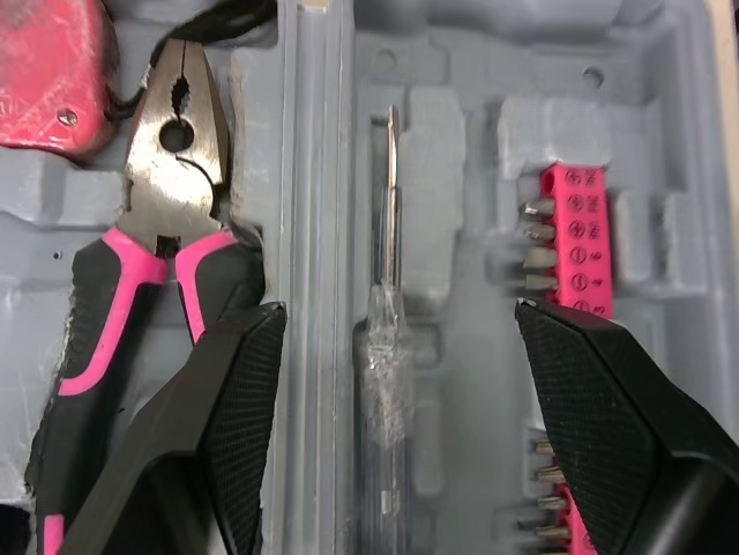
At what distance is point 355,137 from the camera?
12.1 centimetres

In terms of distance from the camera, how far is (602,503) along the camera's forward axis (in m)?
0.070

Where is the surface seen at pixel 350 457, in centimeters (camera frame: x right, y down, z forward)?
(-0.4, 4.2, 10.7)

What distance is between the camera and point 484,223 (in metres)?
0.133

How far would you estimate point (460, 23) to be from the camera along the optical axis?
13.8cm

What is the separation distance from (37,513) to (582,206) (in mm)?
159

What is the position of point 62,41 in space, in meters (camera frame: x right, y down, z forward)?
(-0.077, -0.060, 0.114)

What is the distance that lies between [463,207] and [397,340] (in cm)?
4.6

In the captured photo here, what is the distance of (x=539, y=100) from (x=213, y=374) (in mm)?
116

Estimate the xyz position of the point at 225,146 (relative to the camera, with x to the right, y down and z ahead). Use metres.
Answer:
(-0.038, -0.035, 0.120)

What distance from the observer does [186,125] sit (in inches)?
4.77

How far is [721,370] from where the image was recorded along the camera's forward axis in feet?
0.398

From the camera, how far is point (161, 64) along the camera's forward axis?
0.120m

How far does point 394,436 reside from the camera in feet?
0.367

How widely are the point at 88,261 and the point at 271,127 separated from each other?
0.187 feet

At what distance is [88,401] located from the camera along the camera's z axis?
10.8cm

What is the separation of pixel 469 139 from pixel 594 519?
0.103 m

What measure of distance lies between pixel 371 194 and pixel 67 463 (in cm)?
9.9
